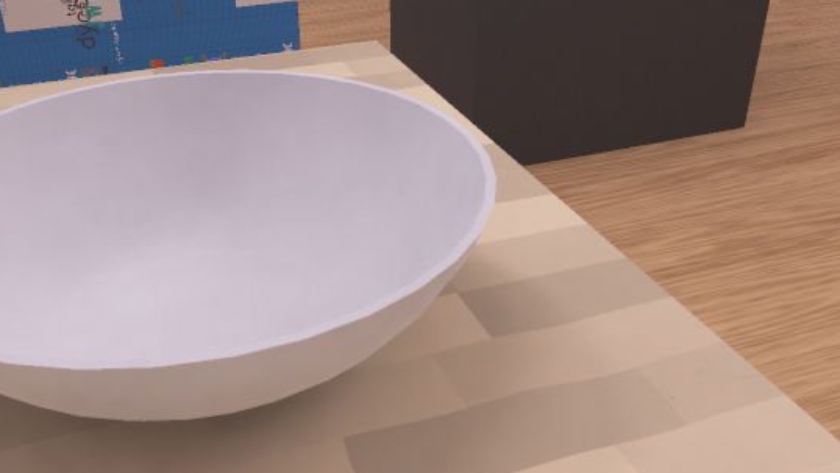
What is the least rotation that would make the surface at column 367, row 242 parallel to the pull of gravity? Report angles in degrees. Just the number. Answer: 54
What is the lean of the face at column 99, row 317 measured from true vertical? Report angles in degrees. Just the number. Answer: 90
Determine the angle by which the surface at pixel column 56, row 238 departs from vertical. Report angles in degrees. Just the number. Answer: 49
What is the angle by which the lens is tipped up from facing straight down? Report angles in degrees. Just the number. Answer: 60
